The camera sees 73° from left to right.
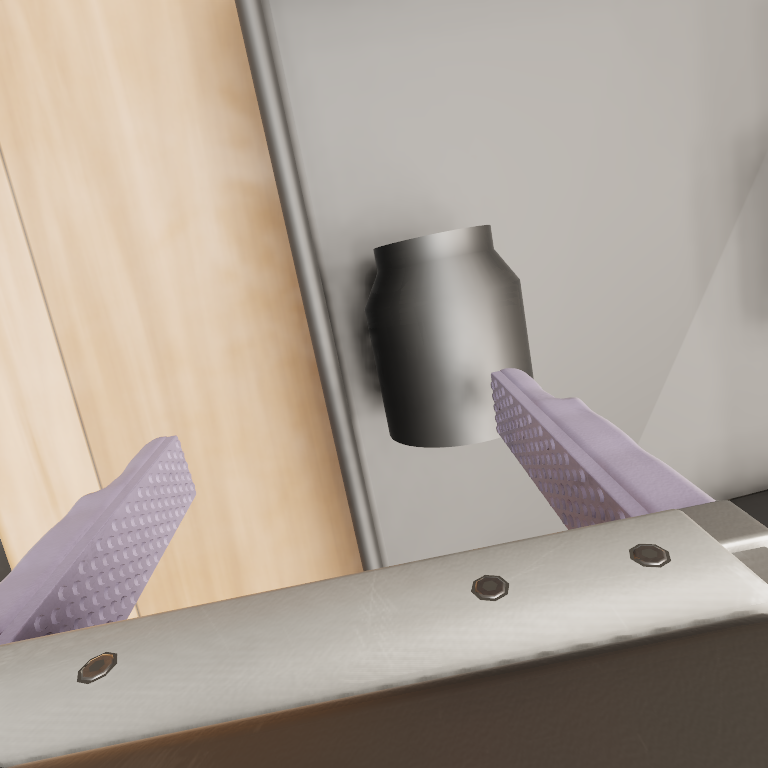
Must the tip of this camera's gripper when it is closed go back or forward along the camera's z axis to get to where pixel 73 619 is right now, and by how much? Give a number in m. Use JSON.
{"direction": "back", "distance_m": 0.076}

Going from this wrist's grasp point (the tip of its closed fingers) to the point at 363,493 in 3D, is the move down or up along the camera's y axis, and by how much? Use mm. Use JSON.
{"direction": "down", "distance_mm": 24}

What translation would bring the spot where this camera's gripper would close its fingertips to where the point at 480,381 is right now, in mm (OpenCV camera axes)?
(54, -19, 22)

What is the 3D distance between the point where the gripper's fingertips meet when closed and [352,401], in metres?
0.088

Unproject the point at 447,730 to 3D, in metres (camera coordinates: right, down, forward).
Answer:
(0.006, 0.032, 0.048)

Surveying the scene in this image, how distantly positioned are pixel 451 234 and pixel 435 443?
0.085 metres

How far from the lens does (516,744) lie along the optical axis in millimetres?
46

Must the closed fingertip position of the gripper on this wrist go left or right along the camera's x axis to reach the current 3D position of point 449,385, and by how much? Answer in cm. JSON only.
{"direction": "right", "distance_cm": 4.1}

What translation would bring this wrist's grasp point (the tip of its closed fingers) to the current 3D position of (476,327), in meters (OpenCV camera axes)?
(0.051, -0.040, 0.018)

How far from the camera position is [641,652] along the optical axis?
5.2 cm

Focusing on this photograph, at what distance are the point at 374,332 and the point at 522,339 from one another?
0.063 m

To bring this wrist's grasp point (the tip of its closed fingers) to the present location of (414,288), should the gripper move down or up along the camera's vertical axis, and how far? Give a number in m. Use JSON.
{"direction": "up", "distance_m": 0.055}

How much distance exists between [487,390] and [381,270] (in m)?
0.068

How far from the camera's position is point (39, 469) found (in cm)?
26.5

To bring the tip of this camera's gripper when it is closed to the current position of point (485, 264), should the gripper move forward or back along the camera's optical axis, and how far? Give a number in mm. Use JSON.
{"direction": "forward", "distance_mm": 23}

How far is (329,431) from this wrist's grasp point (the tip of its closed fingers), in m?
0.099

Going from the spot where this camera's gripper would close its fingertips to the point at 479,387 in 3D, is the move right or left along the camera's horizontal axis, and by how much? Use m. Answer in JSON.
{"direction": "right", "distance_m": 0.053}

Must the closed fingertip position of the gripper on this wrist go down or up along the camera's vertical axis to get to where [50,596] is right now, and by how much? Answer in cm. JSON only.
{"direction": "down", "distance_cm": 2.4}

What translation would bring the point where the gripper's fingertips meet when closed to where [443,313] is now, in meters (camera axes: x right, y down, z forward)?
(0.038, -0.045, 0.016)

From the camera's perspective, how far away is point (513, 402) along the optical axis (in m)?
0.157
